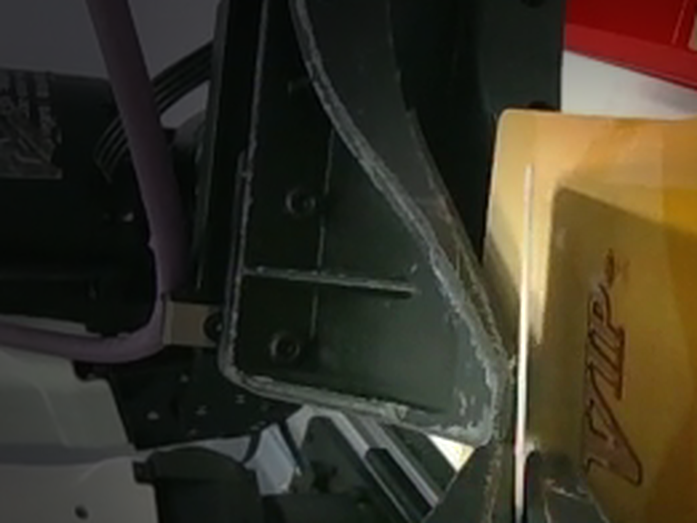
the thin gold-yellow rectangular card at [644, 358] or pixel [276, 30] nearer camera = The thin gold-yellow rectangular card at [644, 358]
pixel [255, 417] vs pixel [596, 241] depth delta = 0.235 m
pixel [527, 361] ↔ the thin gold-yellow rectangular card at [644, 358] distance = 0.019 m
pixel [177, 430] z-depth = 0.371 m
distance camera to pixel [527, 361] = 0.144 m
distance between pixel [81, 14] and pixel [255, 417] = 0.450 m
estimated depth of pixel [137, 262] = 0.299 m
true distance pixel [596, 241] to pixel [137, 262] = 0.187 m
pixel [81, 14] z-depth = 0.741 m
